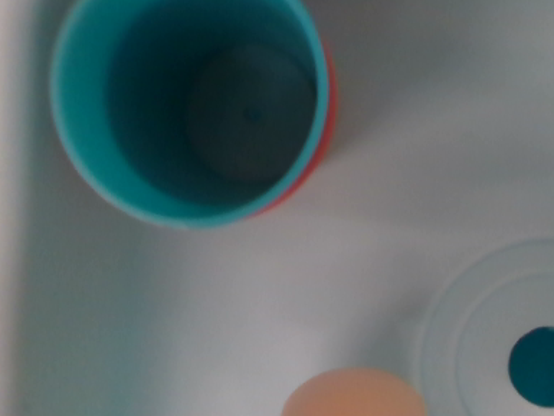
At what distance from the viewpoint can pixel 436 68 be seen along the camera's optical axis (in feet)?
0.636

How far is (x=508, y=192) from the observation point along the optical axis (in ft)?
0.637

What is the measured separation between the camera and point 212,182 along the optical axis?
7.06 inches

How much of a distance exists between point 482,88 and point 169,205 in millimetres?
85

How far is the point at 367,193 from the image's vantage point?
7.78 inches

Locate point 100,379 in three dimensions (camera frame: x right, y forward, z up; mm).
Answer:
(-36, 183, -35)

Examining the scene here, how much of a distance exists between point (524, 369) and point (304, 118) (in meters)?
0.076

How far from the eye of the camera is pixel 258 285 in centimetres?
20.1

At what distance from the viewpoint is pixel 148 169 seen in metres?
0.155

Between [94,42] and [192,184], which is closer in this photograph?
[94,42]

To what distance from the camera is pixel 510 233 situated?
0.639 ft

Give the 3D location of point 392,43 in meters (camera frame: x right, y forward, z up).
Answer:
(0.026, 0.194, 0.037)

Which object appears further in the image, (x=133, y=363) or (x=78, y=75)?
(x=133, y=363)

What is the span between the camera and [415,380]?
20.0 cm

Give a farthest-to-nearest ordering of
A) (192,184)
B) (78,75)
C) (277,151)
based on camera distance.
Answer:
(277,151)
(192,184)
(78,75)

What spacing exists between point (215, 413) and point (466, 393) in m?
0.058

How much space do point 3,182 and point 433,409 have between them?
0.356 ft

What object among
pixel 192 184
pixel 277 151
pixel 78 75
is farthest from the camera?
pixel 277 151

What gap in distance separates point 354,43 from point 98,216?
6.8 cm

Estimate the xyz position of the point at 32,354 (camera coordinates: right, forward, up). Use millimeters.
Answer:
(-41, 155, -25)

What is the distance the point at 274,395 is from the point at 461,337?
0.045 meters

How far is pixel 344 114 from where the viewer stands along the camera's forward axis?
0.645ft

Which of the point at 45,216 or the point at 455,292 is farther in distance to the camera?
the point at 455,292
